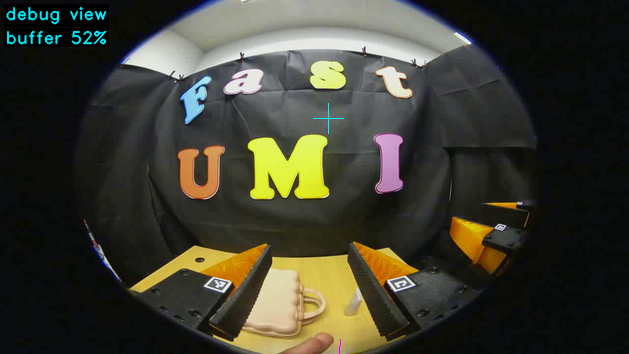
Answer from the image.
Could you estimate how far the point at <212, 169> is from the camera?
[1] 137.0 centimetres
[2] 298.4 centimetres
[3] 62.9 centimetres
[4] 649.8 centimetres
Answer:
[3]
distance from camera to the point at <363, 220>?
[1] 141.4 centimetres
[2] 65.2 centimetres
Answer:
[2]
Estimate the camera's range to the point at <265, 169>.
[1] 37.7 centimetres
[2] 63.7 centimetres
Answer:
[2]
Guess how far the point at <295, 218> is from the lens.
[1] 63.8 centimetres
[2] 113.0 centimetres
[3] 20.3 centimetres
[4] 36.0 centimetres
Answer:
[1]
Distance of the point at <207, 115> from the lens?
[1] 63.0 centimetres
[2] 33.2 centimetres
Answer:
[1]
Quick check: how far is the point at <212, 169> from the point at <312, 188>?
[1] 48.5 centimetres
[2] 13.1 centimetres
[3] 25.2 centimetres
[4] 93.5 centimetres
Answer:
[1]
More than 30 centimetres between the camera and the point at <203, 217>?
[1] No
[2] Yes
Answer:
[2]
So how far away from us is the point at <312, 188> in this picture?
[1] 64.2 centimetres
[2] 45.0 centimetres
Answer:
[1]
